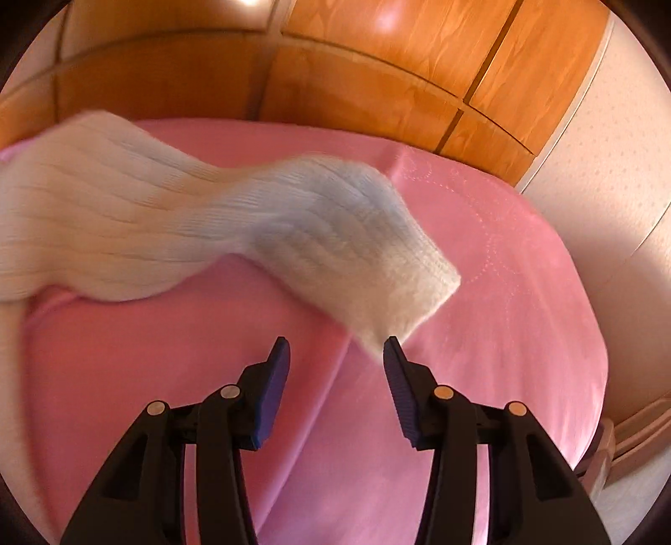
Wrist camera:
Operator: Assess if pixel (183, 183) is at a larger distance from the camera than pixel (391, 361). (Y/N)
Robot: Y
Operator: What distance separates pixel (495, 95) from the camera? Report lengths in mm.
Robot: 325 mm
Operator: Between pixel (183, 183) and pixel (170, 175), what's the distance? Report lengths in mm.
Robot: 18 mm
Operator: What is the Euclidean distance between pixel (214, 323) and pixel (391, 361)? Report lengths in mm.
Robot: 103 mm
